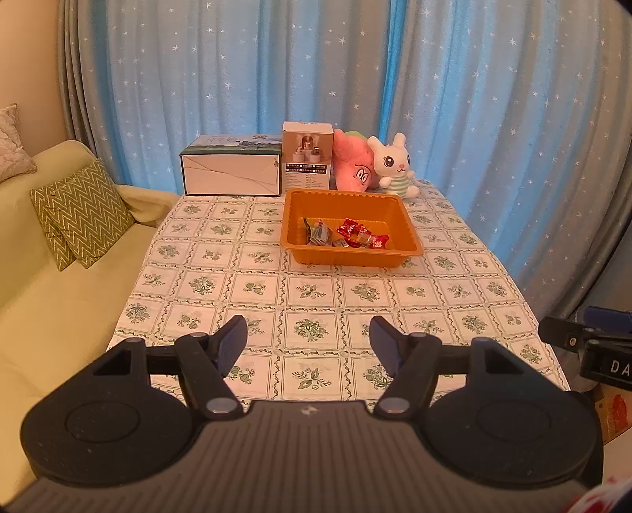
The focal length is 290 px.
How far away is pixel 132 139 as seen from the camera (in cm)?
116.7

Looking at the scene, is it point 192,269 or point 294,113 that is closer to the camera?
point 192,269

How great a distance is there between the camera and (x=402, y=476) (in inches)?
1.54

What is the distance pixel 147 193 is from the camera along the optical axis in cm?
118.1

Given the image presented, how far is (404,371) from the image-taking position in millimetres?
74

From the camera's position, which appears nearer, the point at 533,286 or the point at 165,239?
the point at 165,239

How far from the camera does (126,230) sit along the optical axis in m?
1.191

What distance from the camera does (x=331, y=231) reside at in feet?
2.068

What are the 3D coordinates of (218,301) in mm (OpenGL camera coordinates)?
(-159, -91, -496)

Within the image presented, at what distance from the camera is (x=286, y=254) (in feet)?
2.004

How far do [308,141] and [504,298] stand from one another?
1.988 feet

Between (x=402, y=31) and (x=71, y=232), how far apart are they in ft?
4.670

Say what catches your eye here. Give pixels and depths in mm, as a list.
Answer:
- orange tray [407,227]: 605 mm
- small upright box [306,160]: 763 mm
- pink plush [354,166]: 786 mm
- long white box [231,172]: 752 mm
- table [316,292]: 531 mm
- white bunny plush [395,164]: 748 mm

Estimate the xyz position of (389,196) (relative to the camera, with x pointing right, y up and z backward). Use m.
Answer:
(0.193, 0.127, -0.684)

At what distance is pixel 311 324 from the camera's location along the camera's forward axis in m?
0.472

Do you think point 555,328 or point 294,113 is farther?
point 294,113

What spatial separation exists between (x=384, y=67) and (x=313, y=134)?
35.4 cm

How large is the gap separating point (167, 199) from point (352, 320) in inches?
40.34
